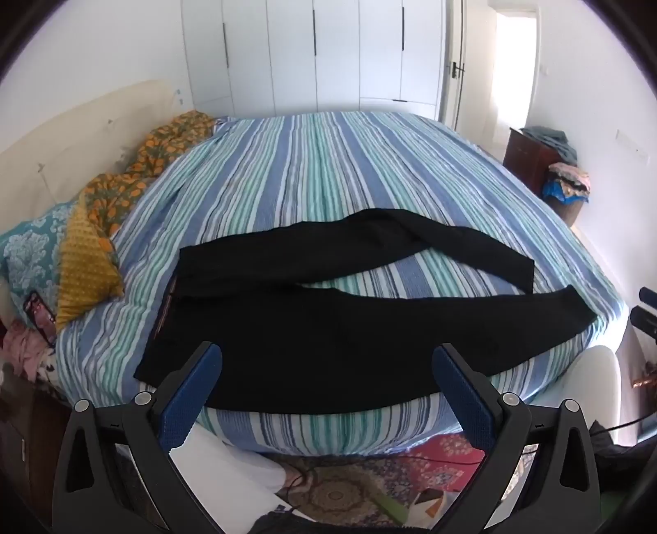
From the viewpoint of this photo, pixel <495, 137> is 2503 millimetres away.
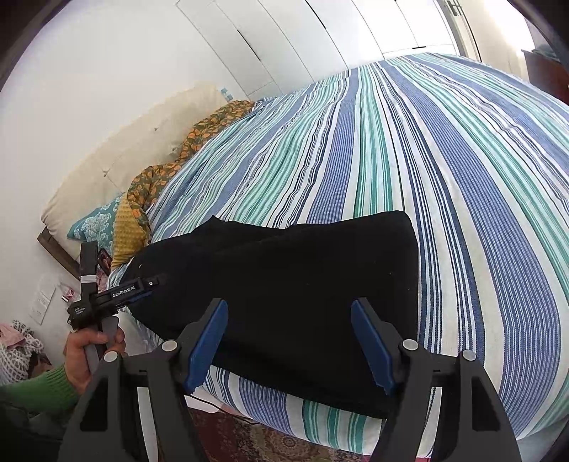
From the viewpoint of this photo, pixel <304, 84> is 1832 millimetres away.
